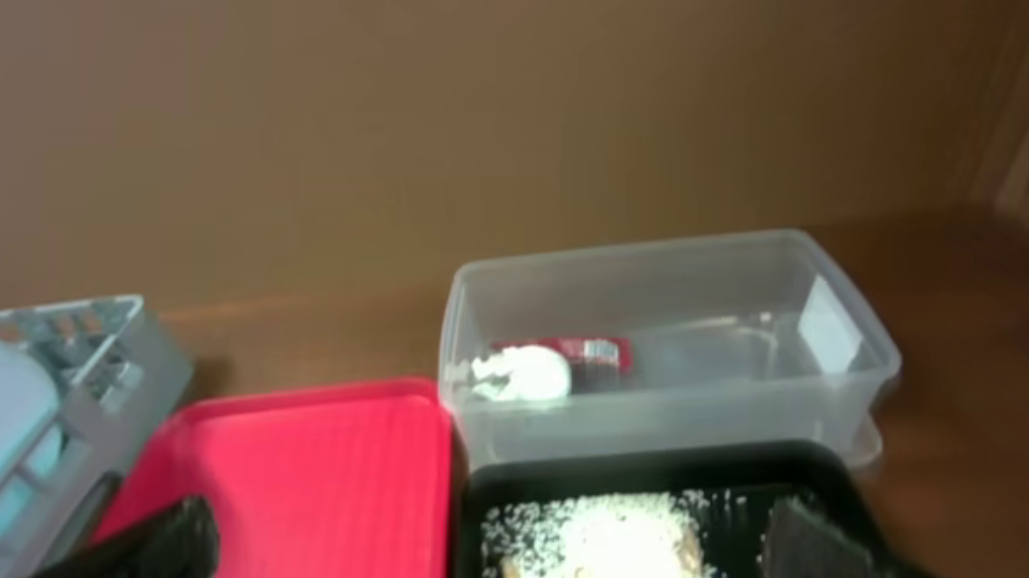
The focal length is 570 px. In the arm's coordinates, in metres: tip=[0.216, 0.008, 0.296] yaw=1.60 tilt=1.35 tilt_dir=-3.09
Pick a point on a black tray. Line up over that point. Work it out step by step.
Black tray: pixel (767, 473)
Going straight down, the gripper lands: below the picture
Error right in the picture ≈ 0.166 m
Error up in the picture ≈ 0.210 m
Picture right, in the arm's axes = (cos(yaw), sin(yaw)) = (cos(1.60), sin(1.60)) = (-0.029, 1.000)
Picture up, in the arm's axes = (-sin(yaw), cos(yaw)) = (-1.000, -0.029)
Move = error right × picture right + error up × picture up = 0.166 × (-0.029, 1.000) + 0.210 × (-1.000, -0.029) = (-0.215, 0.160) m
New position = tip + move = (0.216, 0.008) + (-0.215, 0.160) = (0.001, 0.168) m
Length of the move = √((-0.215)² + 0.160²) = 0.268 m
Lined up to begin with (within 0.02 m)? 0.268 ≥ 0.02, so no
